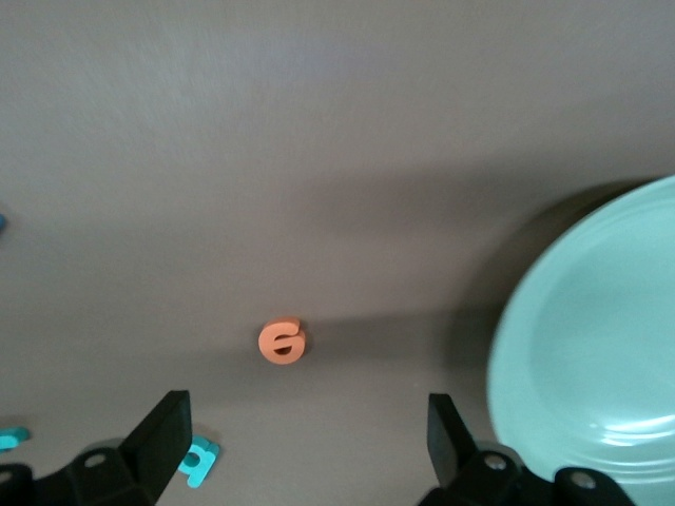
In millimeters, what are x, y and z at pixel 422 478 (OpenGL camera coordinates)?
(52, -141, -255)

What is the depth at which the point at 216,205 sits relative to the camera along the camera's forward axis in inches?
8.33

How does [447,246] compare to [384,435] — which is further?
[384,435]

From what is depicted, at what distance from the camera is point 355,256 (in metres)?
0.216

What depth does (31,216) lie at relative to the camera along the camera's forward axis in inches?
8.56

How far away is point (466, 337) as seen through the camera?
8.93 inches

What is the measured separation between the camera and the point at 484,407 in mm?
239

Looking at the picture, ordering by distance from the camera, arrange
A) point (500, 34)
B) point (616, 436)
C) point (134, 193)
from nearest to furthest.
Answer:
point (500, 34)
point (134, 193)
point (616, 436)

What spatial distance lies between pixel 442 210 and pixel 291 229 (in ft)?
0.256

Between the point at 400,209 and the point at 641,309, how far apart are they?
13.9 cm

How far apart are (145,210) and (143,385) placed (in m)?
0.108

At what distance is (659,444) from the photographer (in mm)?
236

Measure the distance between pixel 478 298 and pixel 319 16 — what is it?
6.34 inches

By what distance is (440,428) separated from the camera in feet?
0.424

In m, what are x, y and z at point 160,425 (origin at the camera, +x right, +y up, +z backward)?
(-0.054, -0.052, -0.123)

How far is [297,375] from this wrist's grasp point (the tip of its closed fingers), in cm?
7.7

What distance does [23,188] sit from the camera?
0.213m

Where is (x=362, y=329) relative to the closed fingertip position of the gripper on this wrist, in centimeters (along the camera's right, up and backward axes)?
(2.3, 1.8, -6.4)

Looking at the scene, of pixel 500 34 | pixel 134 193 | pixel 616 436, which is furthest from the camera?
pixel 616 436

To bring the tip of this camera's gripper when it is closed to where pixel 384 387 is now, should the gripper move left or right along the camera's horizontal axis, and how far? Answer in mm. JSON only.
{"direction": "right", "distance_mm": 37}

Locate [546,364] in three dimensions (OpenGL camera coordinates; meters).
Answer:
(0.114, -0.061, -0.224)

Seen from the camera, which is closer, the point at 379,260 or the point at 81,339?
the point at 379,260

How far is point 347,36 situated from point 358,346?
15.9cm

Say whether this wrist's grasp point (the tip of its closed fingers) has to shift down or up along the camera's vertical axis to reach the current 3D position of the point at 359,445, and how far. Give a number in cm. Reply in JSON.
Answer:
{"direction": "down", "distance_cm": 5.8}

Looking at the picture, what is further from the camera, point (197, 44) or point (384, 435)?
point (384, 435)

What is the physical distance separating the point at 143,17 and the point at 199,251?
0.114 meters

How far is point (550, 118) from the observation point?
0.193 metres
